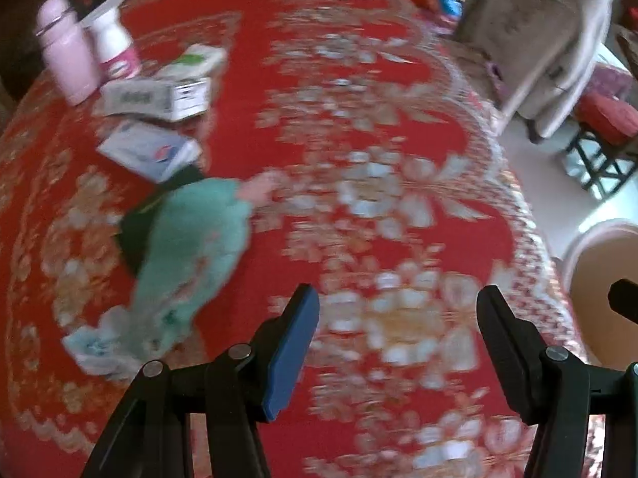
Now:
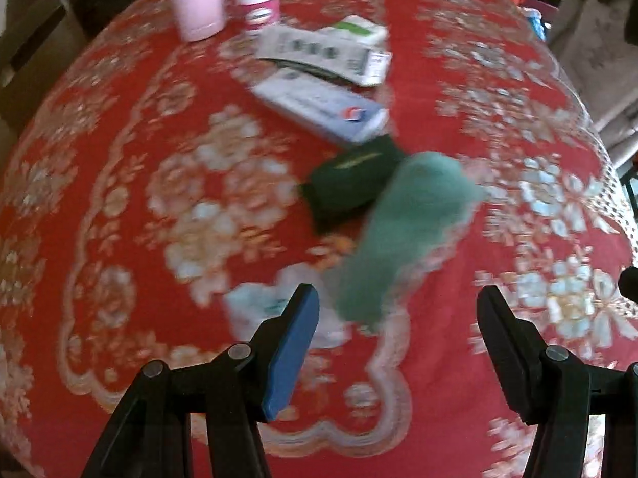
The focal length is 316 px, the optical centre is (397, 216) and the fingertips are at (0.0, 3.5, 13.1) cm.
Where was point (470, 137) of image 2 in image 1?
[284, 145]
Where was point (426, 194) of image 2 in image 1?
[169, 231]
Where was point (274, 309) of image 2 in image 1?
[89, 348]
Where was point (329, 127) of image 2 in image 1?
[144, 172]
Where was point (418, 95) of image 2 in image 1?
[240, 112]
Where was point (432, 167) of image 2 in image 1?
[176, 202]
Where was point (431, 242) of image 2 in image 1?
[174, 280]
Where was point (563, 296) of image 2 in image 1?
[389, 314]
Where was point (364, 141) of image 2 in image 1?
[167, 179]
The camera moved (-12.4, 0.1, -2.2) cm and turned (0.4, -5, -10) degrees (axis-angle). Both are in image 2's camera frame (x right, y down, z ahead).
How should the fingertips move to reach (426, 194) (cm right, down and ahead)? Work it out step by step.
In image 1: (169, 231)
Lens distortion: too large to triangulate
Depth by eye ≈ 16.9 cm
Right of the camera = (x − centre x) × depth / focal length = (426 − 397) × 16.9 / 316 = 1.6 cm
Down from the camera = (y − centre y) × depth / focal length = (194 − 216) × 16.9 / 316 = -1.2 cm
Offset = (right, down, depth) − fingertips = (1.6, -1.2, 16.9) − (0.0, 3.5, 13.1) = (1.6, -4.7, 3.8) cm
Between the fingers? no
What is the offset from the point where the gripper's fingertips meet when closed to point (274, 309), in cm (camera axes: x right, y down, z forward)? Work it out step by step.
In image 1: (89, 348)
Lens distortion: too large to triangulate
Depth by eye ≈ 14.1 cm
Right of the camera ≈ -6.0 cm
Down from the camera ≈ 4.6 cm
Offset = (right, down, depth) − fingertips = (-6.0, 4.6, 14.1) − (0.0, 3.5, 13.1) = (-6.0, 1.1, 1.0) cm
Between the fingers? no
